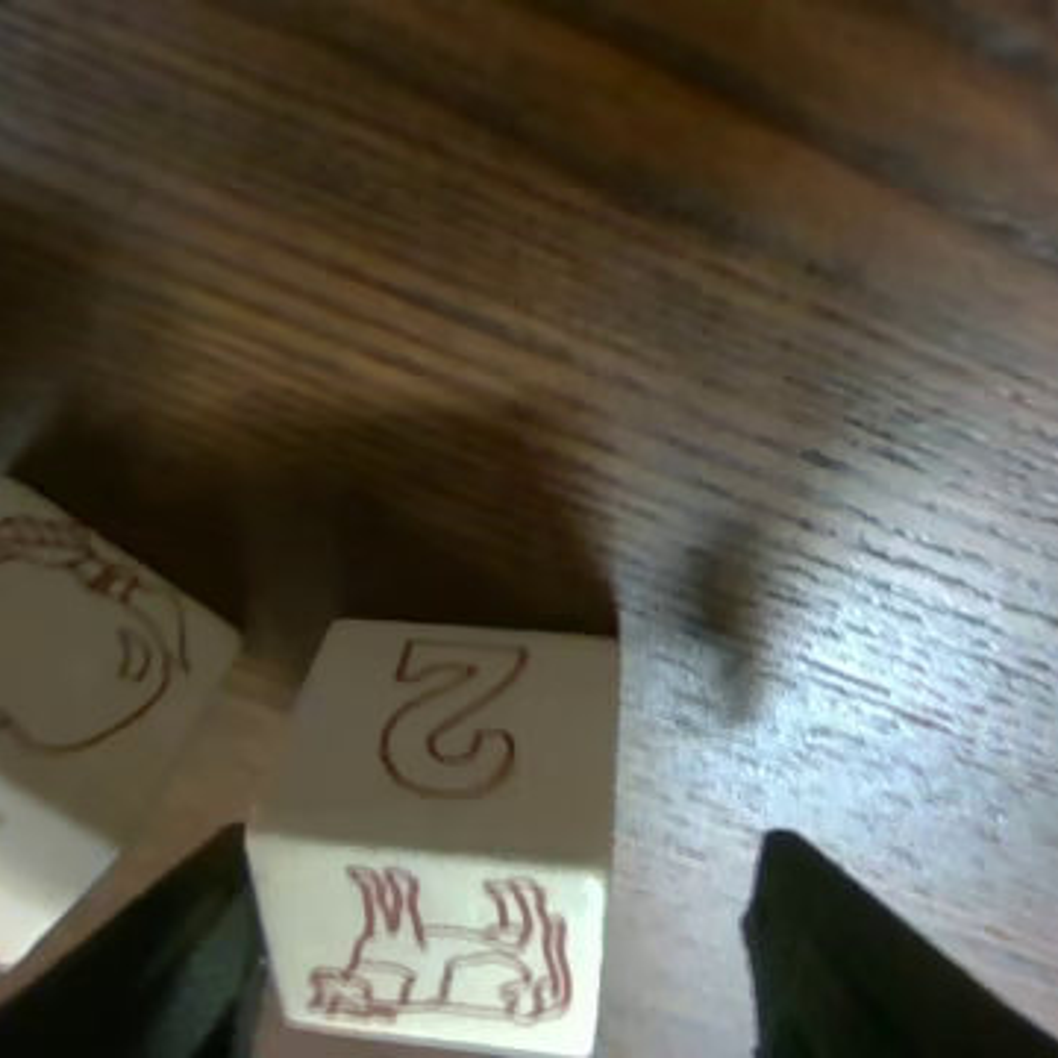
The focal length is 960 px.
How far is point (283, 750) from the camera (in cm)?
8.6
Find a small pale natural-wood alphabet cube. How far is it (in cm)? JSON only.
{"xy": [433, 812], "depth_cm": 8.1}
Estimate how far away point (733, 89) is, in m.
0.071
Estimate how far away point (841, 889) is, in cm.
7.8
